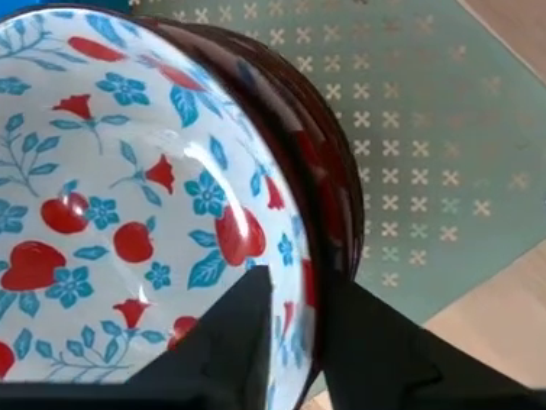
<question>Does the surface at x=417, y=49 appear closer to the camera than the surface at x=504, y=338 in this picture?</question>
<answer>Yes</answer>
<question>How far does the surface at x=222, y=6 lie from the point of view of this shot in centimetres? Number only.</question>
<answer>21</answer>
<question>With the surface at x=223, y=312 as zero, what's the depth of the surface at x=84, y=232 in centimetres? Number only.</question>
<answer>8</answer>
